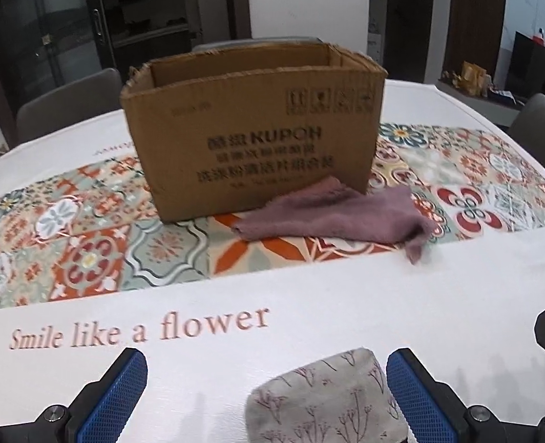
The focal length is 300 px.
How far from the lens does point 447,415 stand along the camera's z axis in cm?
5.9

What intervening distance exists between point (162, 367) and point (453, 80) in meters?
2.837

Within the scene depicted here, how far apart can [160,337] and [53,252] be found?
0.685 feet

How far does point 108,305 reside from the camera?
0.243 meters

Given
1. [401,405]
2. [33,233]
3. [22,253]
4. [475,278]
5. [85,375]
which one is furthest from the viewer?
[33,233]

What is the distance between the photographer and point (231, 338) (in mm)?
218

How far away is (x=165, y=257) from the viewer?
28.5 cm

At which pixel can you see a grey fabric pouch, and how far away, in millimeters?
[325,416], 156 millimeters

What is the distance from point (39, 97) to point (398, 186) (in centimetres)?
93.8

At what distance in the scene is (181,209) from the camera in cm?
30.8

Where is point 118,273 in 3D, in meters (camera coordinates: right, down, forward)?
(-0.155, 0.048, 0.272)

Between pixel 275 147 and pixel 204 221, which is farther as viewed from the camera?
pixel 204 221

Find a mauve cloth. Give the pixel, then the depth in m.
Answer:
[339,220], 0.293 m

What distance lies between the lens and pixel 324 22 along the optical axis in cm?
126.9

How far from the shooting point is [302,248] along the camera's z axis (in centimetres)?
28.5

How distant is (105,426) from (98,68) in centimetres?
185.1

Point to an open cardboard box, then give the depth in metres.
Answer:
(255,130), 0.260 metres

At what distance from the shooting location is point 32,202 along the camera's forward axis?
1.299 feet

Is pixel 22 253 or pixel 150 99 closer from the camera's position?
pixel 150 99

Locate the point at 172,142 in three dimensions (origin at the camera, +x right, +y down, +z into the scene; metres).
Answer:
(-0.088, -0.073, 0.252)
